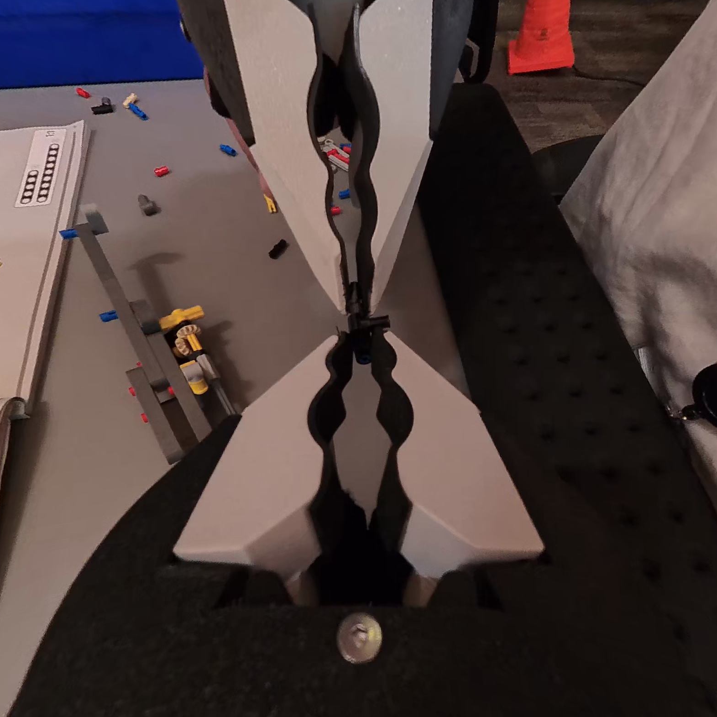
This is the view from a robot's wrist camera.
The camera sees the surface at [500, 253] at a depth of 24.7 cm.
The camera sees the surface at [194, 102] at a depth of 36.6 cm.
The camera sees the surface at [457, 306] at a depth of 23.3 cm.
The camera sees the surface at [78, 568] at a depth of 16.4 cm.
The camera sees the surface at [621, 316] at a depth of 21.9 cm.
